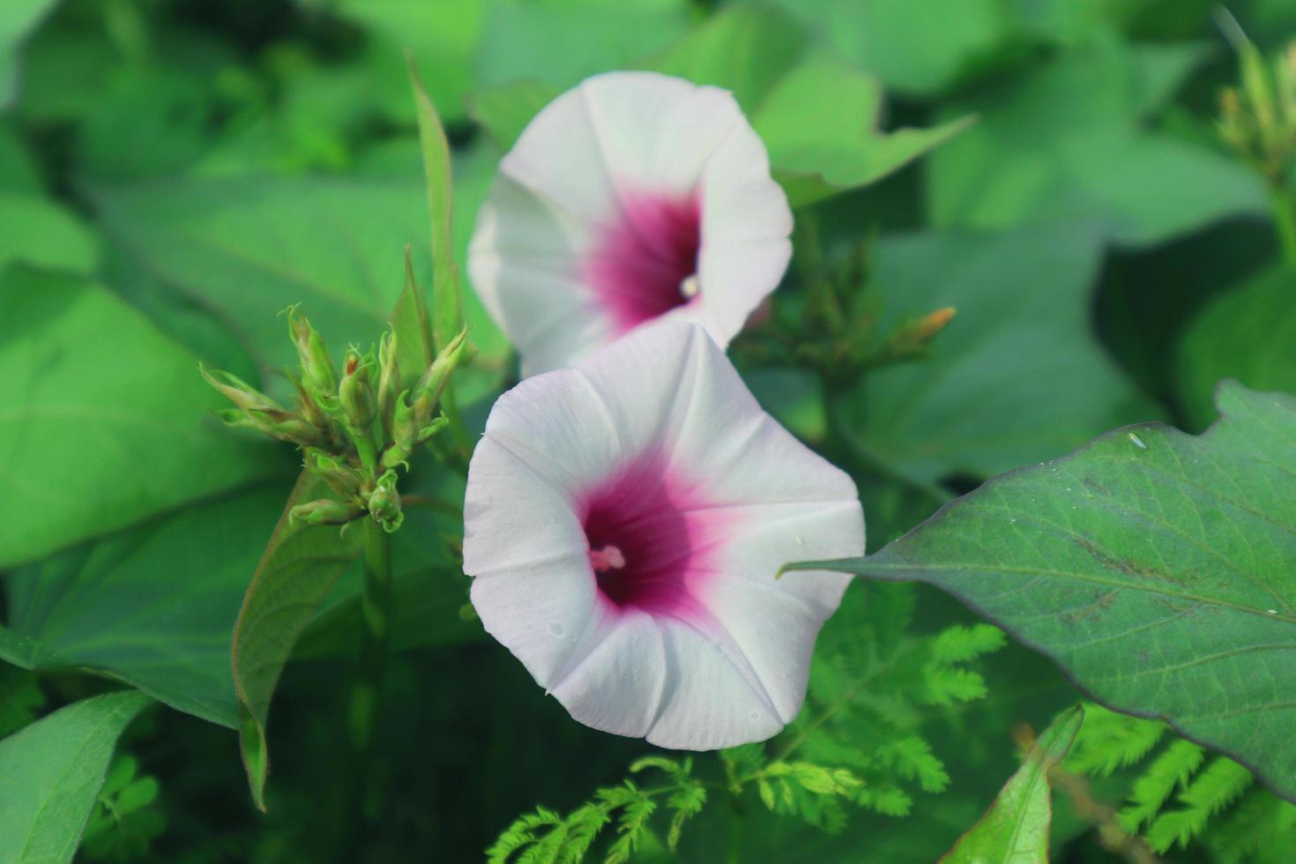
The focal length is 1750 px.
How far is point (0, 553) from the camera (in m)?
0.254
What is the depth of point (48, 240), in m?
0.307
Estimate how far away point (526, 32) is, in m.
0.352
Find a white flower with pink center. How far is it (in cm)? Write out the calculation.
Position in the image: (655, 540)
Endpoints: (562, 369), (763, 739)
Apparent size = √((763 − 562)² + (739 − 369)²) = 421 px
Physical size ≈ 5.3 cm
Depth = focal length × physical size ÷ apparent size = 1750 × 5.3 ÷ 421 = 22.0 cm
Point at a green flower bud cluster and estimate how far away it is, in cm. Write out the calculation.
Position in the image: (346, 421)
Endpoints: (204, 377), (427, 439)
Apparent size = √((427 − 204)² + (439 − 377)²) = 231 px
Physical size ≈ 2.8 cm
Depth = focal length × physical size ÷ apparent size = 1750 × 2.8 ÷ 231 = 21.2 cm
